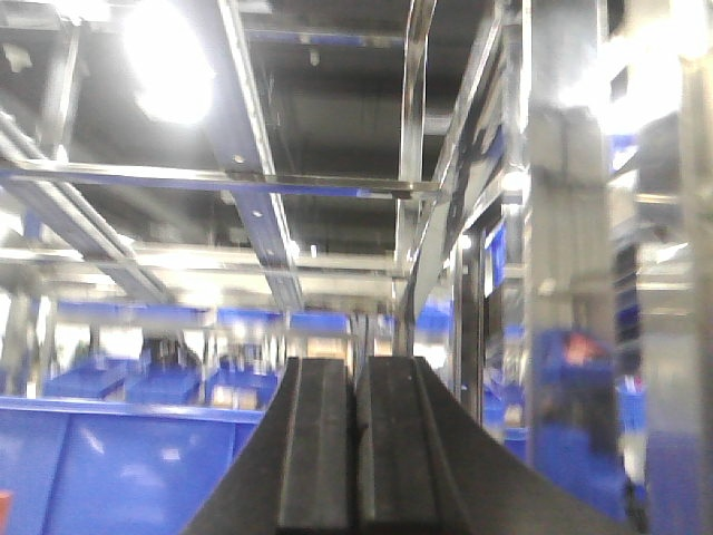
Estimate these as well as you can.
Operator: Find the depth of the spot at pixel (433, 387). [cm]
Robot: 10.0 cm
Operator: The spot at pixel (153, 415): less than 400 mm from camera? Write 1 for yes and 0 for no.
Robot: 0
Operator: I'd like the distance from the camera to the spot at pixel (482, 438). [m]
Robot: 0.086 m
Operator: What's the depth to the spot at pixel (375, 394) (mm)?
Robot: 95 mm
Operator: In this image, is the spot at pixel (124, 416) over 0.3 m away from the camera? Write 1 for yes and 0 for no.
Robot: 1
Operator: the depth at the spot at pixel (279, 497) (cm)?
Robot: 7.4 cm
